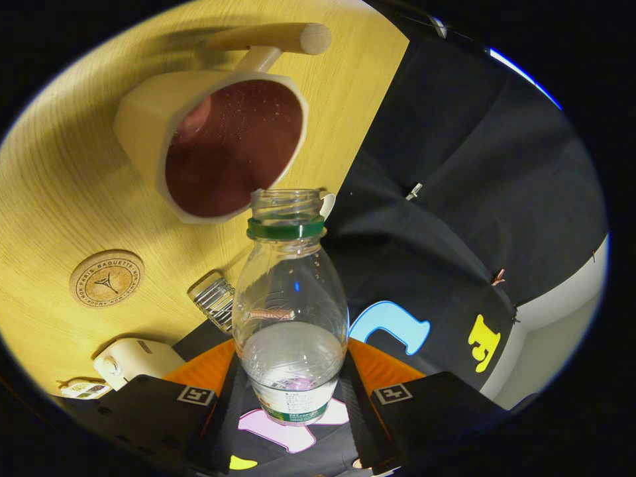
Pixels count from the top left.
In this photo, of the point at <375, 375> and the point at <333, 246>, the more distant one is the point at <333, 246>.
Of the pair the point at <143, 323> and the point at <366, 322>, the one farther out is the point at <366, 322>.
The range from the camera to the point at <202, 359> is 91 millimetres.
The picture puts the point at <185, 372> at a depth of 74 millimetres.
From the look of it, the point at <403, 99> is 683 millimetres from the camera.
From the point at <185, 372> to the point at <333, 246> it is 711 millimetres.
